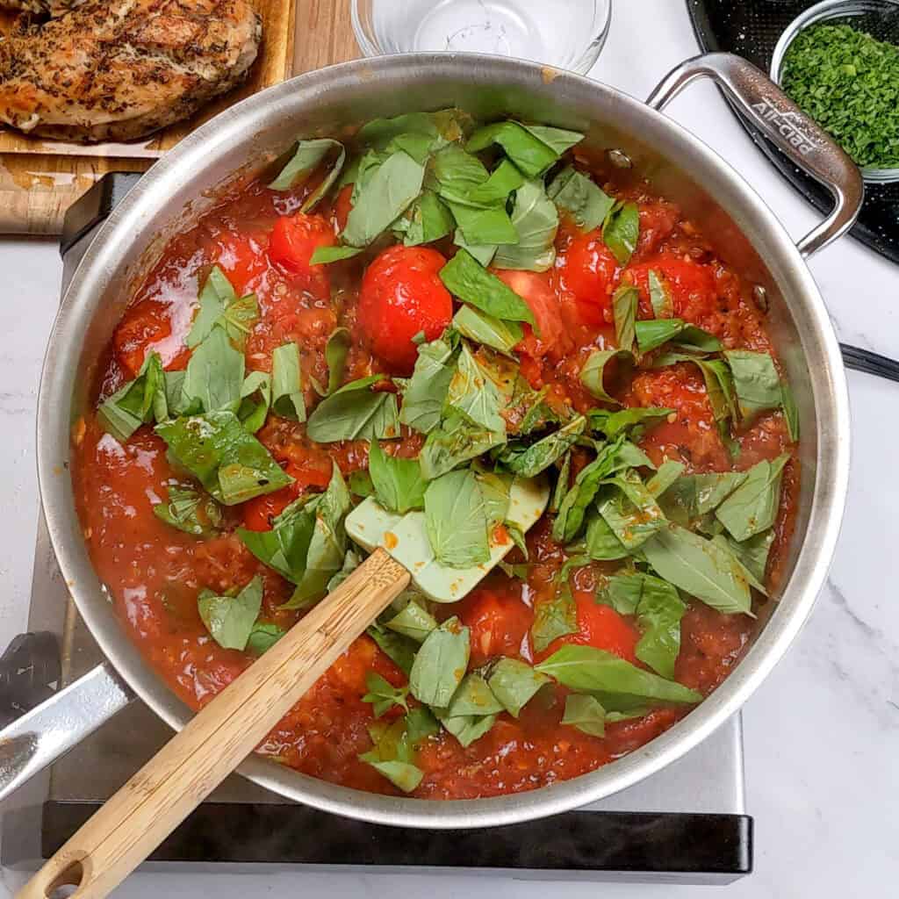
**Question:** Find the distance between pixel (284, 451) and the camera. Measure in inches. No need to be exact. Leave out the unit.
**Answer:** 20

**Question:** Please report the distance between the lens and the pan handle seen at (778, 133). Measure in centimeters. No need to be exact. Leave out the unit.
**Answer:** 53

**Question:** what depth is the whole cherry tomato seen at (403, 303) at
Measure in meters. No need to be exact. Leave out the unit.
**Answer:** 0.51

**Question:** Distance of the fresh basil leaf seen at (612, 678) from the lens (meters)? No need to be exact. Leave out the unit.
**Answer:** 0.48

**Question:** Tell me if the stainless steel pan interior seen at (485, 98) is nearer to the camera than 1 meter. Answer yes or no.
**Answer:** Yes.

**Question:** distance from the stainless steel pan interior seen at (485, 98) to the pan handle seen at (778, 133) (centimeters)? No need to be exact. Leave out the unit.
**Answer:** 11

